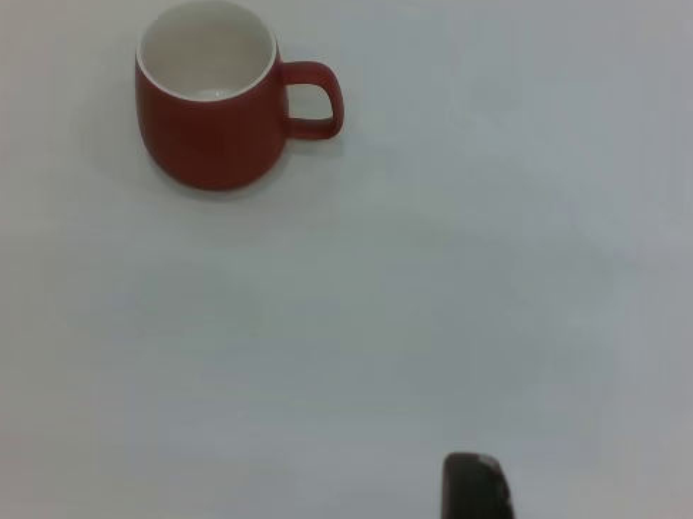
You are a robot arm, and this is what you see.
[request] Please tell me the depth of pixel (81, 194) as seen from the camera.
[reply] I'd estimate 548 millimetres.
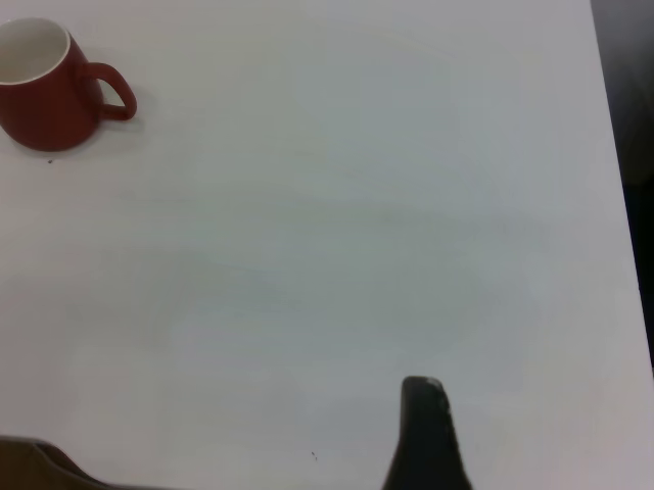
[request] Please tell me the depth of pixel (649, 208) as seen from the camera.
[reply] I'd estimate 783 millimetres.
